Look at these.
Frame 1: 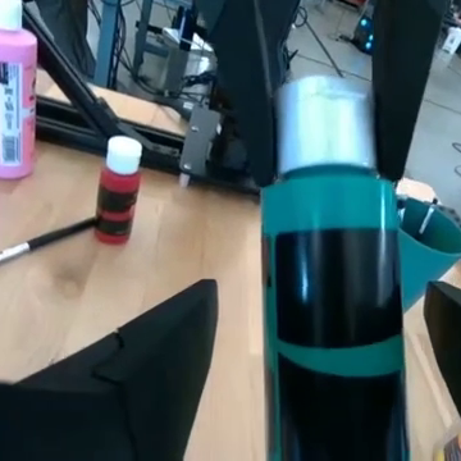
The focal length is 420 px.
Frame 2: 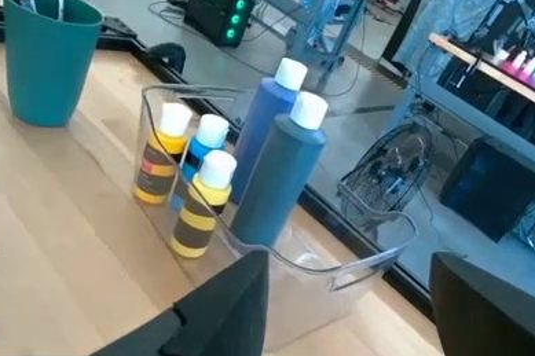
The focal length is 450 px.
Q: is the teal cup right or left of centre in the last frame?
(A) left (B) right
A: A
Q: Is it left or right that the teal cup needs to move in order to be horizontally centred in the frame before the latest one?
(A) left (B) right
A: A
